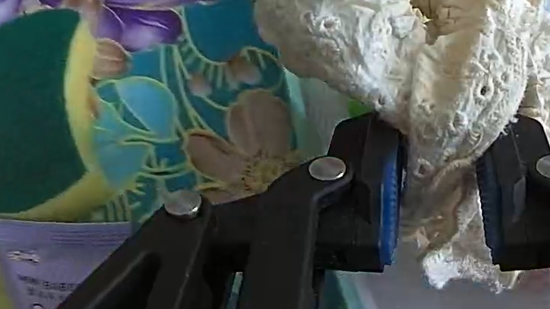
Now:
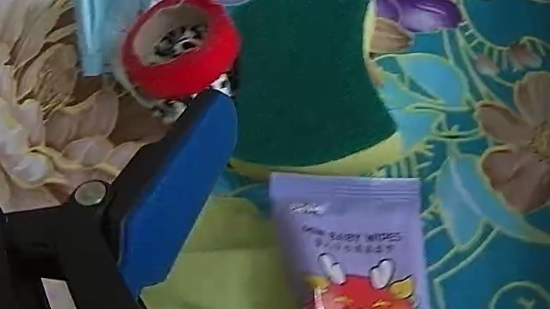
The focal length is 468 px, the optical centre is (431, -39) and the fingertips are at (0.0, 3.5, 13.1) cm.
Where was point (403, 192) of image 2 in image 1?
[112, 237]
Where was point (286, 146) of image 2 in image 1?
[5, 191]
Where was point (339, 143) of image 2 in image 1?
[46, 186]
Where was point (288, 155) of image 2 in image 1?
[6, 200]
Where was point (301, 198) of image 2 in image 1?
[18, 245]
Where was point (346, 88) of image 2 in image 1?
[53, 125]
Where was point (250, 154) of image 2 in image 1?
out of view
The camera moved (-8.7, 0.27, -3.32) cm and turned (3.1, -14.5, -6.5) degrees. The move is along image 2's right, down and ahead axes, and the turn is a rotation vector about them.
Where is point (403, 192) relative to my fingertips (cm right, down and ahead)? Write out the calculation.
In image 1: (112, 237)
Lens distortion: too large to triangulate
Estimated depth ≈ 17.8 cm
Right of the camera ≈ -1.1 cm
Down from the camera ≈ 9.7 cm
Offset = (right, down, depth) - fingertips = (-1.1, 9.7, 17.8) - (0.0, 3.5, 13.1) = (-1.1, 6.2, 4.7) cm
Between the fingers? no
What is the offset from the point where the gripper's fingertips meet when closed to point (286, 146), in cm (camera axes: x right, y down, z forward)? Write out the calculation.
In image 1: (5, 191)
Lens distortion: too large to triangulate
Estimated depth ≈ 17.2 cm
Right of the camera ≈ -5.8 cm
Down from the camera ≈ 7.5 cm
Offset = (right, down, depth) - fingertips = (-5.8, 7.5, 17.2) - (0.0, 3.5, 13.1) = (-5.8, 4.0, 4.1) cm
Between the fingers? no
